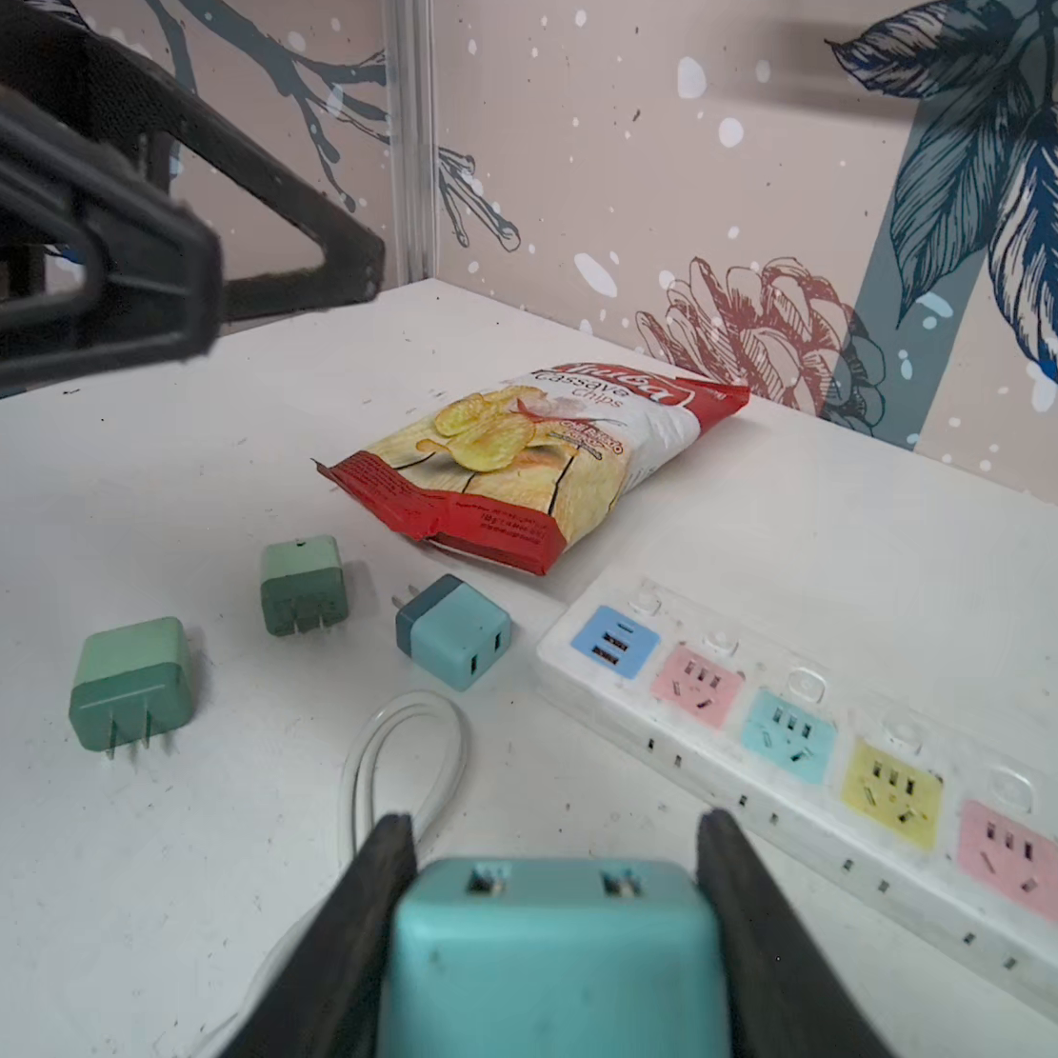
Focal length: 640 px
Question: Could you tell me whether the teal plug @ (301, 568) would fit into a gap 2.4 in wide? Reply YES or NO.
Answer: YES.

Question: What's the distance to the teal plug @ (301, 568) from the camera position? Round it. Reply in plain English.
Answer: Approximately 13 in.

Question: Please determine how far apart the teal plug @ (301, 568) and the chips bag @ (504, 476) are. Round it. Reply in plain English.
Answer: roughly 5 in

